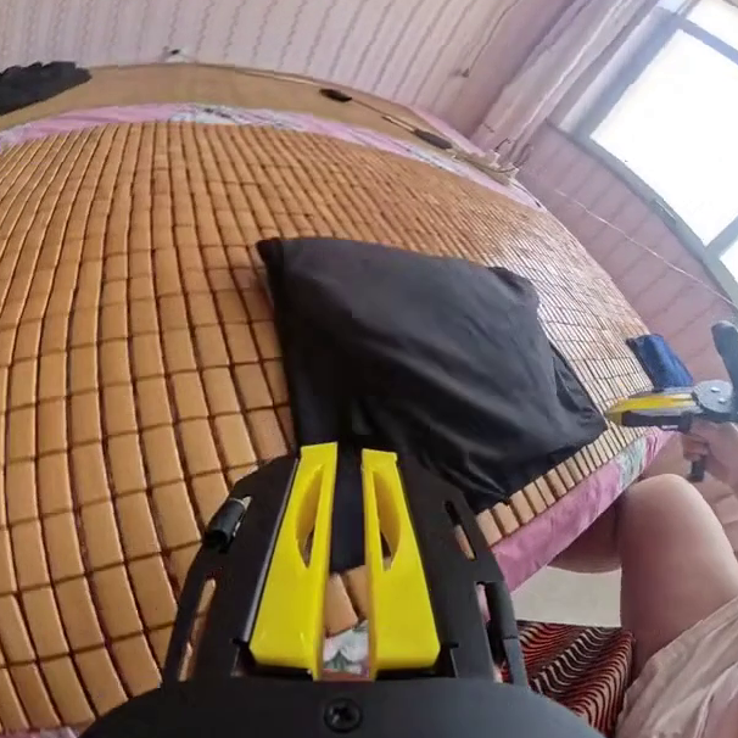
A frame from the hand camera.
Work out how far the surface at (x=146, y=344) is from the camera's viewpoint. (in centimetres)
Approximately 21.9 cm.
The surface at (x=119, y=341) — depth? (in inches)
Approximately 8.3 in.
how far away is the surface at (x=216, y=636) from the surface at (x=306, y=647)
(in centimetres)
Approximately 1.9 cm.
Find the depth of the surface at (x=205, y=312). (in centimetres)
Approximately 25.7 cm.
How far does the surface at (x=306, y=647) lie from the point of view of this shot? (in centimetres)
Approximately 5.0 cm.
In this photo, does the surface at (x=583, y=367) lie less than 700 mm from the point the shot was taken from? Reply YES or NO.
YES.
